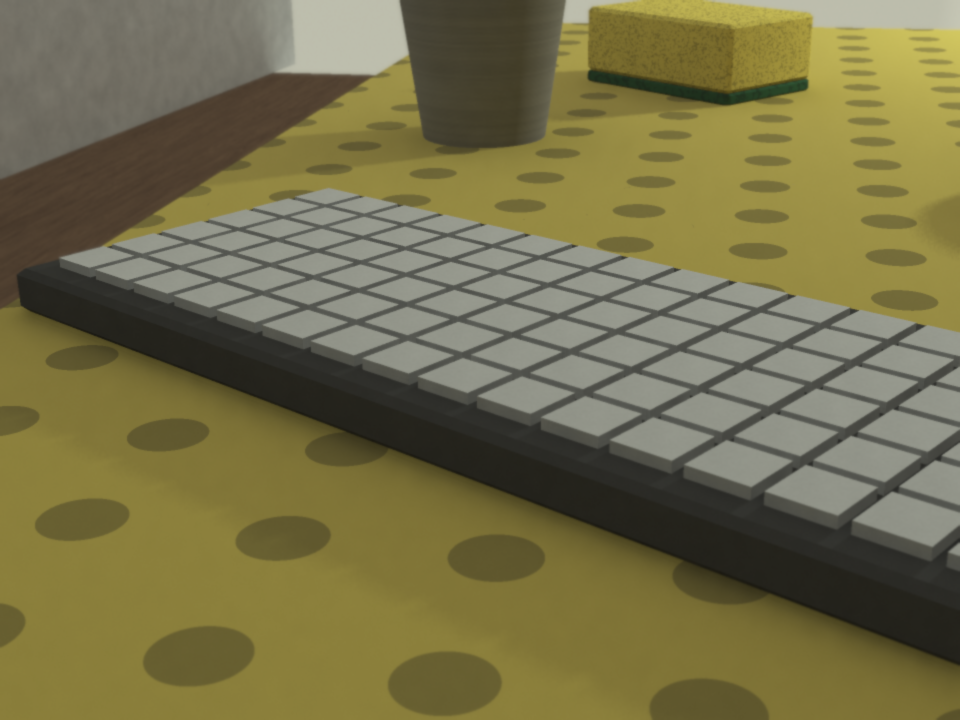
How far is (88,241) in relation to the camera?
10.929 feet

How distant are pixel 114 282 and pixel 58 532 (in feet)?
0.425

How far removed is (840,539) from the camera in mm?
269

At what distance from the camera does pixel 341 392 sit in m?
0.347

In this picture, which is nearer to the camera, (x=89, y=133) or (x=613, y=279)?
(x=613, y=279)

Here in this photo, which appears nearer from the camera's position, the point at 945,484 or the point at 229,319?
the point at 945,484

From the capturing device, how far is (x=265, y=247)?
0.444m

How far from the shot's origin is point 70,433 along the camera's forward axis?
1.162 feet

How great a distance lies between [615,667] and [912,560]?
5.8 centimetres

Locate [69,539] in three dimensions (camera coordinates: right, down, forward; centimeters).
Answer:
(-8.7, 3.8, 30.2)

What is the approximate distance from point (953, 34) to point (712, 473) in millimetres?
753

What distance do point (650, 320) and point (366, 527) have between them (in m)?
0.109

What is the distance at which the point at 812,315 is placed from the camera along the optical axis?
37.8cm

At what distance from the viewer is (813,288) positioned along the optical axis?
45.4cm

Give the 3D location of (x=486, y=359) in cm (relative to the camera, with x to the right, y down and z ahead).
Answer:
(0.2, 0.0, 35.1)

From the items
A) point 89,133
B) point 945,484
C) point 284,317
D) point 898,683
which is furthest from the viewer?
point 89,133

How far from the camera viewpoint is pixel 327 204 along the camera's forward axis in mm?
492
